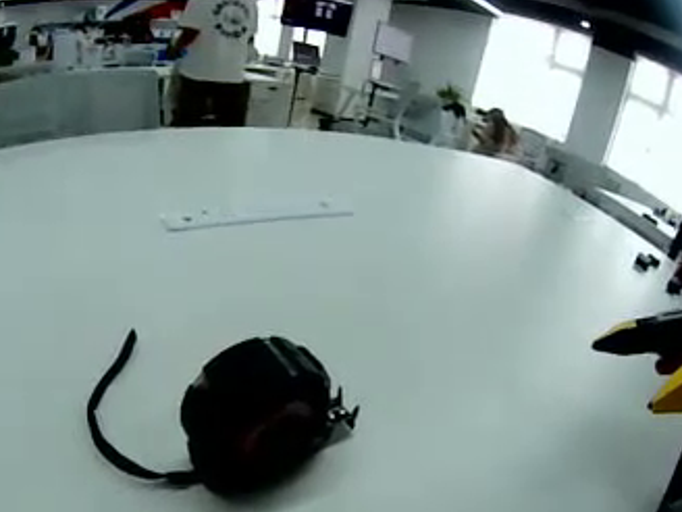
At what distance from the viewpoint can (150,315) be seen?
35.7 centimetres

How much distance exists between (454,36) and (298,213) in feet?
21.973

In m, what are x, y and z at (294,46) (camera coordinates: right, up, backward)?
(-0.390, 2.056, -3.932)

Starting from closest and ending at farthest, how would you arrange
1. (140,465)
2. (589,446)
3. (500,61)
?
(140,465)
(589,446)
(500,61)

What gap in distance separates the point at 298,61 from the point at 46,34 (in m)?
3.586

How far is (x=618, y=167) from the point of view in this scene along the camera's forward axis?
15.489 ft

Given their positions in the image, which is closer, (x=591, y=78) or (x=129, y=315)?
(x=129, y=315)

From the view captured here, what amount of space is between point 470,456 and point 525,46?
6.515 m

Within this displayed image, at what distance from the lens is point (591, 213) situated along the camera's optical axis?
1499 mm

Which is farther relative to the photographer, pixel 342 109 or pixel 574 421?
pixel 342 109

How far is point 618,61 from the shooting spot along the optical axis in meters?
4.511

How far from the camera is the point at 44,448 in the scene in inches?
8.33

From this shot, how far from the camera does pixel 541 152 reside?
16.344ft

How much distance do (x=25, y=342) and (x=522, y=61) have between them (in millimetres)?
6537

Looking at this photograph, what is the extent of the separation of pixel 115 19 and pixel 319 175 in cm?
615.6

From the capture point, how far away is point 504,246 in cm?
76.5

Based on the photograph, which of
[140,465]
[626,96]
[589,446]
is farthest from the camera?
[626,96]

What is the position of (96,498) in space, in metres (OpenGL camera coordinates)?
(-0.140, -0.133, -0.195)

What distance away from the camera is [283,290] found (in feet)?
1.453

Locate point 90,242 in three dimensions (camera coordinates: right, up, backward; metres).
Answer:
(-0.285, 0.028, -0.452)

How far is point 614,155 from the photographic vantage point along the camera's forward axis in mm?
4753

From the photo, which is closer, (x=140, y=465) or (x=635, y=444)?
(x=140, y=465)

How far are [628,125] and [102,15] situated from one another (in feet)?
23.363
